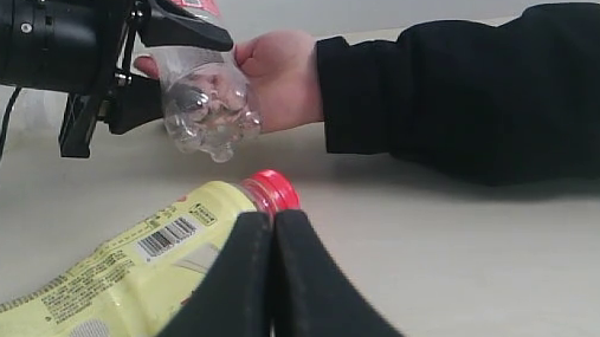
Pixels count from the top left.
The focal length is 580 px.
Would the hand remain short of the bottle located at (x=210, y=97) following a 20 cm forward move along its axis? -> yes
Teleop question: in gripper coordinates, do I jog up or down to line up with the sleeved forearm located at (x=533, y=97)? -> You'd move down.
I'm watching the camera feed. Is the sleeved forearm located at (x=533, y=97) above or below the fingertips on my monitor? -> In the picture, the sleeved forearm located at (x=533, y=97) is above the fingertips.
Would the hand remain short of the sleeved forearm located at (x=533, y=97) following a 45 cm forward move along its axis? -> no
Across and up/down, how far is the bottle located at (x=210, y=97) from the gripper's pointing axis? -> It's 33 mm to the left and 57 mm down.
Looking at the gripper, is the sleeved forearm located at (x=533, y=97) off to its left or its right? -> Looks like right.
